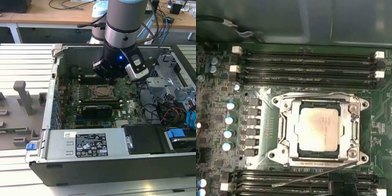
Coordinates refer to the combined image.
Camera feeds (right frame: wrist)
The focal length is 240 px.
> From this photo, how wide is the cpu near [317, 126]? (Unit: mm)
45 mm
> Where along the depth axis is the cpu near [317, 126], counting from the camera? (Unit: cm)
24.6 cm
